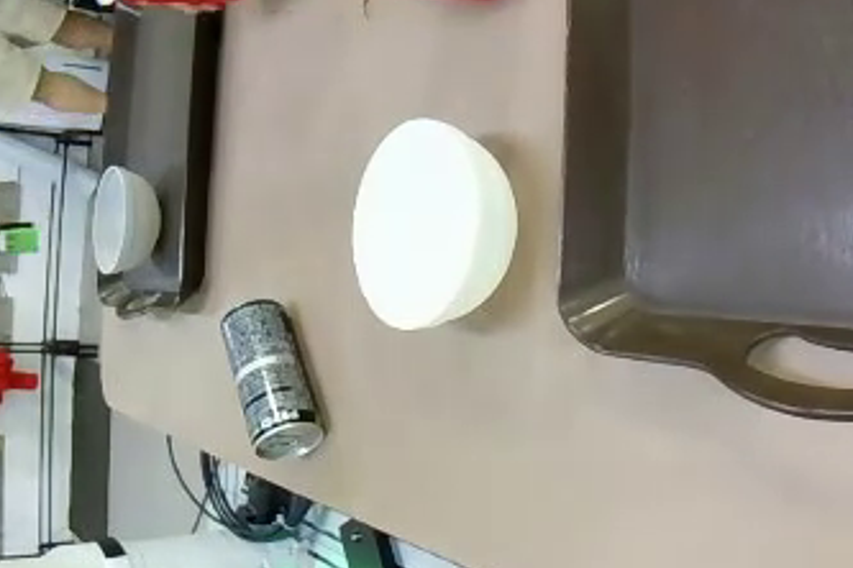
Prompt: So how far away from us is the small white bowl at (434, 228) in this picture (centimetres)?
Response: 46.7

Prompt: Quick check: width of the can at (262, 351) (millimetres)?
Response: 49

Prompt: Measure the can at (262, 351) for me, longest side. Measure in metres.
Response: 0.118

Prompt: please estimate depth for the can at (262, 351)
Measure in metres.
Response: 0.664

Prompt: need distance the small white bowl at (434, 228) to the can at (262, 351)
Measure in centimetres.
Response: 23.0

